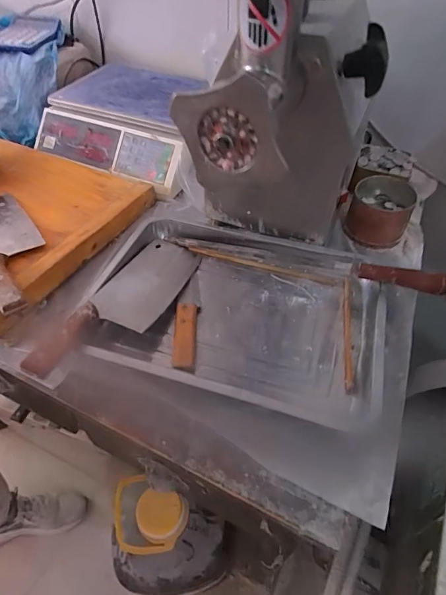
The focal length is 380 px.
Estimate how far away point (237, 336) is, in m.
0.50
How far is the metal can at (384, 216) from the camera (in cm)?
63.4
